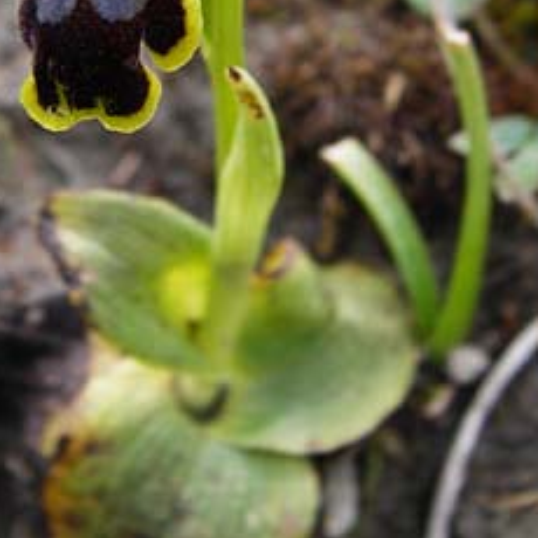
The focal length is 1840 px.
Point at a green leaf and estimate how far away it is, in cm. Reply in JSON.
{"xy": [319, 359], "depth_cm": 17.3}
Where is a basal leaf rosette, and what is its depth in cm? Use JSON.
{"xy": [188, 461], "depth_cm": 16.7}
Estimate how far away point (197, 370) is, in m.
0.17
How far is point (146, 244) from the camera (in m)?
0.17
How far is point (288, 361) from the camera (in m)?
0.17
